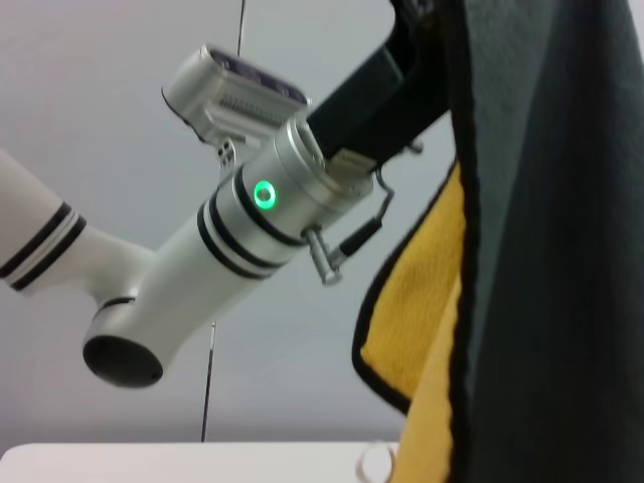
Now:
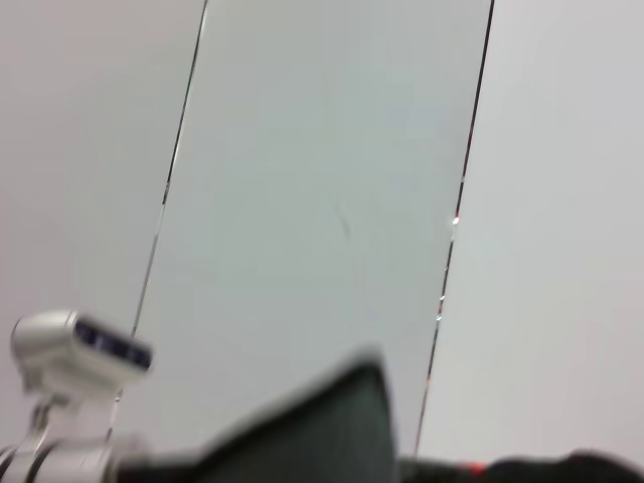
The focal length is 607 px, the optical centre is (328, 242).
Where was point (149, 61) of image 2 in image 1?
out of view
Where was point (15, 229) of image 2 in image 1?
[98, 137]
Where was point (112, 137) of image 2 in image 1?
[176, 32]
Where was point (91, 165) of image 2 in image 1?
[160, 64]
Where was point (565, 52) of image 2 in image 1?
out of view
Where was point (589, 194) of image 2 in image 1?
out of view
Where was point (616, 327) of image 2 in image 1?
out of view
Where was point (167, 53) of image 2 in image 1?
out of view
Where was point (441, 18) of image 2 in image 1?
out of view
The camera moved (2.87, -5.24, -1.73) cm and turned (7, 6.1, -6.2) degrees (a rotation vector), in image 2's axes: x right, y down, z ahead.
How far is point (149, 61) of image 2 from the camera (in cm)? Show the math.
Match in image 1: out of view, so can't triangulate
Depth ≈ 74.2 cm
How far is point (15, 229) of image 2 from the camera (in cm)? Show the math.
Match in image 1: (98, 137)
Lens distortion: small
With the camera's turn undone = (98, 137) rotated by (-7, -6.1, 6.2) degrees = (35, 181)
Shift in y = 181 - 229 = -48 px
Pixels from centre = 181 - 242 = -61 px
Depth = (focal length · move down - pixels from centre · move ahead) / shift = (607 · (-5.24) - (-61) · (-1.73)) / (-48) = (-3180.68 - 105.53) / (-48) = -3286.21 / (-48) = 68.5 cm
